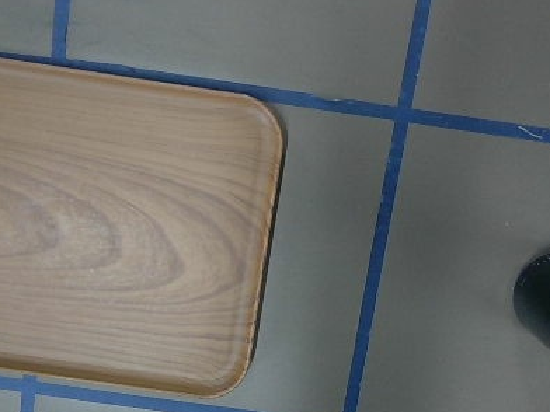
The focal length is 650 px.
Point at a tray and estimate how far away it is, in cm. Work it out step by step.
Position in the image: (37, 219)
Edges: (22, 369), (67, 68)
Span in pixels = √((67 − 22)² + (369 − 68)²) = 304 px
Physical span ≈ 22.4 cm
Depth = focal length × physical span / span in pixels = 650 × 22.4 / 304 = 47.9 cm
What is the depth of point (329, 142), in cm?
46.0
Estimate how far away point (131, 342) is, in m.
0.484
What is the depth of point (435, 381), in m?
0.492
